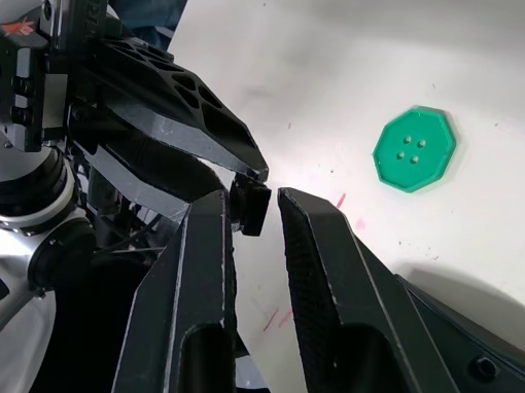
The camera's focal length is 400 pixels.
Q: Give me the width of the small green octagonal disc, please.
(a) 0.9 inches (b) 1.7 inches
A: b
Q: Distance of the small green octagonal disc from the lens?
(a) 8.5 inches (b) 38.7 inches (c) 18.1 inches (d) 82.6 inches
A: a
